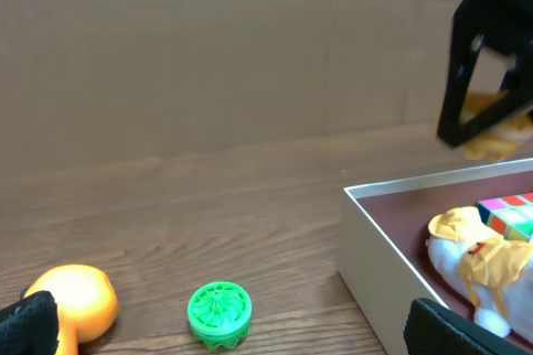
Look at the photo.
Operator: Counting pixel rows from the top of the image, which of the colour cube at (513, 214) or the round green plastic spoked toy at (219, 303) has the lower row index?
Robot: the colour cube
Operator: Should I tell a person facing the camera to turn to their right from the orange toy at (76, 282) to find the colour cube at (513, 214)?
Robot: no
Operator: If a wiper moved leftward across the whole photo, which would it pass later, the orange toy at (76, 282) or the round green plastic spoked toy at (219, 303)?
Robot: the orange toy
Operator: To wedge a folded napkin into the gap between the colour cube at (513, 214) and the round green plastic spoked toy at (219, 303), which side of the colour cube at (513, 214) should it go against, from the camera's view: left or right?
Robot: left
